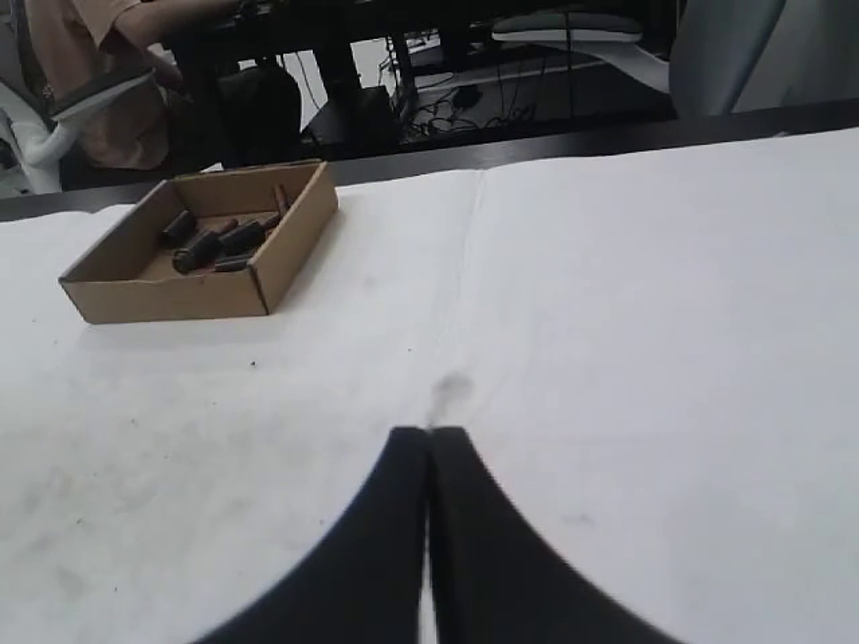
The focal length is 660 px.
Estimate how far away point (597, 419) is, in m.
0.316
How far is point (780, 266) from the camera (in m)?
0.382
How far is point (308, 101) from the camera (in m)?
2.082
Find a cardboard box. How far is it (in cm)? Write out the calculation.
Pixel: (105, 294)
Edge pixels: (78, 260), (321, 234)
Span in the image = sqrt((321 - 78)**2 + (260 - 234)**2) = 244 px
Actual span ~ 17.6 cm
Depth = focal length * actual span / span in the image = 660 * 17.6 / 244 = 47.6 cm
